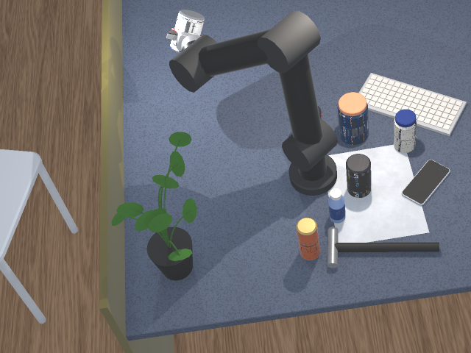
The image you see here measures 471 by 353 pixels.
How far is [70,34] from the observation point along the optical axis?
12.753 ft

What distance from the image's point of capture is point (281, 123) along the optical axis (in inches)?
99.20

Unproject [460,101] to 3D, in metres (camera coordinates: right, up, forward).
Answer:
(0.650, 0.216, 2.452)

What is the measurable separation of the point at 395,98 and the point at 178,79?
2.274 feet

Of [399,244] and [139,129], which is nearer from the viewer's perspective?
[399,244]

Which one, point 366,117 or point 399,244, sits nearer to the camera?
point 399,244

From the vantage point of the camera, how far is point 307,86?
2.065m

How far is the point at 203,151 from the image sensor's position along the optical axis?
2499 mm

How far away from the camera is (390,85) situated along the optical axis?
252.5cm

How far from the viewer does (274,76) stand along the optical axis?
8.646 feet

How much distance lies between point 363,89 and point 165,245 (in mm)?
791

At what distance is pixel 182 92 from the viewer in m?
2.650

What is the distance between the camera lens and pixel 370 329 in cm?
283.2

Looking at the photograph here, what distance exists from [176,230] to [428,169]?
0.716 meters

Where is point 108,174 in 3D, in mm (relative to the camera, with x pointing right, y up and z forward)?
(-341, 5, 2276)

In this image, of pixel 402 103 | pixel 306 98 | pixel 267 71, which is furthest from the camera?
pixel 267 71

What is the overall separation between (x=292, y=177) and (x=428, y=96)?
487 mm
